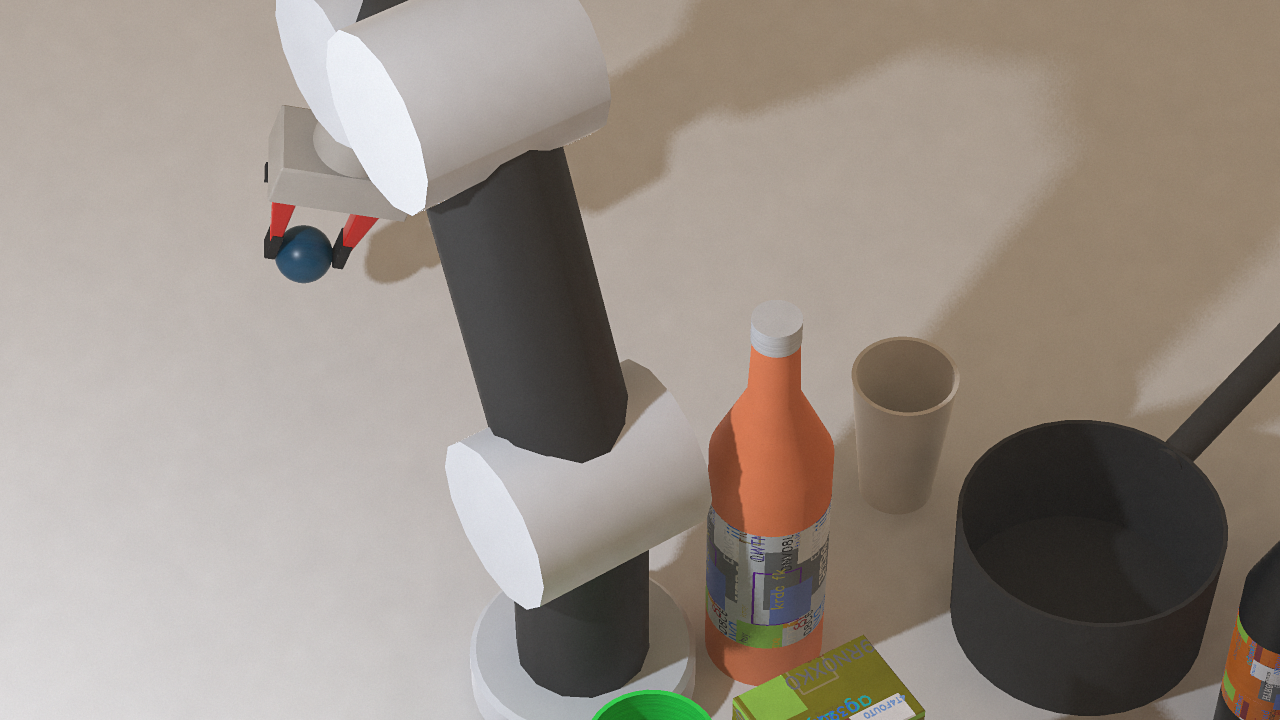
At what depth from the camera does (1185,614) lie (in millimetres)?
1836

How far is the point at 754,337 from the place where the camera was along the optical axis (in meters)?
1.710

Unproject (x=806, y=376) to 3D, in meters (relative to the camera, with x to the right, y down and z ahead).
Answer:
(0.117, 0.012, 2.087)

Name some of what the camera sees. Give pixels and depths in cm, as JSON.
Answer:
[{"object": "pot", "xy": [1095, 554], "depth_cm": 197.1}, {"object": "cup", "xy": [901, 420], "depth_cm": 191.7}]

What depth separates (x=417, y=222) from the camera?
2194 millimetres

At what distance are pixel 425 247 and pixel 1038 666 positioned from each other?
0.583 metres

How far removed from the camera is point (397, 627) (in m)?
1.937

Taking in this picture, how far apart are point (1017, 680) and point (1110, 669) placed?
2.51 inches

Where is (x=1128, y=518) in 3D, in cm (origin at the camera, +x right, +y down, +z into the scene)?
(32.5, 10.5, 197.9)

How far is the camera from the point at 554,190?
165.6 cm

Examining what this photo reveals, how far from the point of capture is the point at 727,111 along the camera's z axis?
2275mm

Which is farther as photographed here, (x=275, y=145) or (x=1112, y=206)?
(x=1112, y=206)

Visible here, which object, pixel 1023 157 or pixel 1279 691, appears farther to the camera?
pixel 1023 157

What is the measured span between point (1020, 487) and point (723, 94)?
474 millimetres

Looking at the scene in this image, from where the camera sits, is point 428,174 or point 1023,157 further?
point 1023,157

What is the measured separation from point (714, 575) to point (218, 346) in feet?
1.489

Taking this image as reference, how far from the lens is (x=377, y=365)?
2096 mm

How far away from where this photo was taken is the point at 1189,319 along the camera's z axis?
83.59 inches
